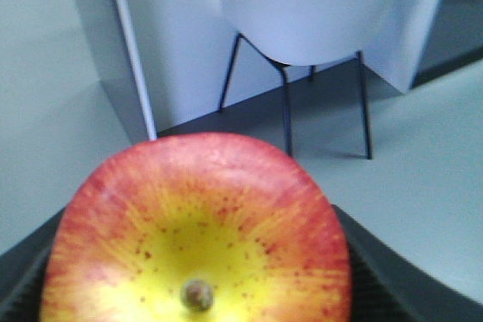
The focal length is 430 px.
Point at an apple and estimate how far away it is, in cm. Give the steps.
Pixel: (198, 244)
Edge pixels: (54, 240), (345, 240)
Size in pixels = 345 - 54 = 291 px
True size ≈ 6.2 cm
Distance from the camera = focal length * true size / size in pixels = 430 * 6.2 / 291 = 9.2 cm
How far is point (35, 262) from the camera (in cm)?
8.6
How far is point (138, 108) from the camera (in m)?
1.285
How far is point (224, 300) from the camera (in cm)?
8.5
